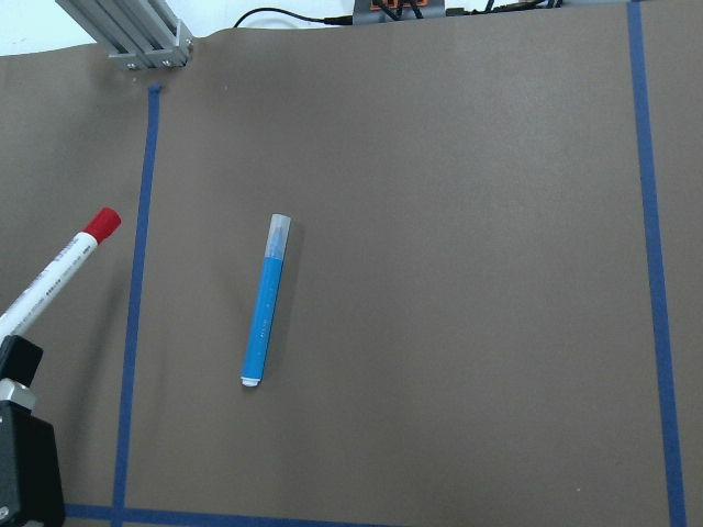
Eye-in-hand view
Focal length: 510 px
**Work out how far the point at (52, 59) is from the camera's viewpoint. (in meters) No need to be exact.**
~0.48m

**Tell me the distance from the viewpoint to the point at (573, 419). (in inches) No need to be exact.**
~14in

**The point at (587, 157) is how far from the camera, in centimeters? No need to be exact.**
~38cm

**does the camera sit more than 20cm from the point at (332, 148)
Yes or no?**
yes

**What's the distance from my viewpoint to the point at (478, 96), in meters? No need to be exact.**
~0.41m

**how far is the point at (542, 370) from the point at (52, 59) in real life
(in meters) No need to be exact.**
~0.51m

